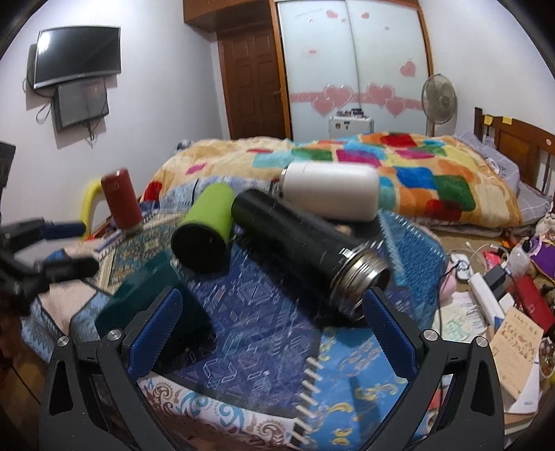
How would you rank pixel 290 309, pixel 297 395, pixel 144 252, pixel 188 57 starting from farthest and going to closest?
pixel 188 57, pixel 144 252, pixel 290 309, pixel 297 395

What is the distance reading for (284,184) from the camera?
0.292 metres

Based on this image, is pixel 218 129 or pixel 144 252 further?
pixel 218 129

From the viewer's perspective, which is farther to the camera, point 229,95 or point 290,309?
point 229,95

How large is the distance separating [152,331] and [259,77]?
9.504ft

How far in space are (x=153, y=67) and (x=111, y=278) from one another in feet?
6.534

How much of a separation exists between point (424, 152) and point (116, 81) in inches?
76.53

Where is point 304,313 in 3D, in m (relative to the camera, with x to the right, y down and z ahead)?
(0.029, 0.073, 0.178)

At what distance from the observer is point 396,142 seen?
81.8cm

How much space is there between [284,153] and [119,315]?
659 millimetres

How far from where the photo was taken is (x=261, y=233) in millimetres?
222

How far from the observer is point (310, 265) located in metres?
0.163

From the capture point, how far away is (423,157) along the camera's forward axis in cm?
65.2

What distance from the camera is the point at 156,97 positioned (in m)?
1.422

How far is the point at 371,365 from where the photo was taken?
12.3 cm

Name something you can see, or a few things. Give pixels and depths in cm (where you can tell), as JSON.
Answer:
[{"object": "teal cup", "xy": [145, 291]}, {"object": "table cloth", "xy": [263, 312], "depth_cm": 18.2}, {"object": "colourful quilt", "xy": [381, 160], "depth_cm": 68.2}]

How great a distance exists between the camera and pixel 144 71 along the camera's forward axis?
3.898 ft

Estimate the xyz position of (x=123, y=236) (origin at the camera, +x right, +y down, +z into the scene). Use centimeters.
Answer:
(-29.3, 1.2, 35.3)
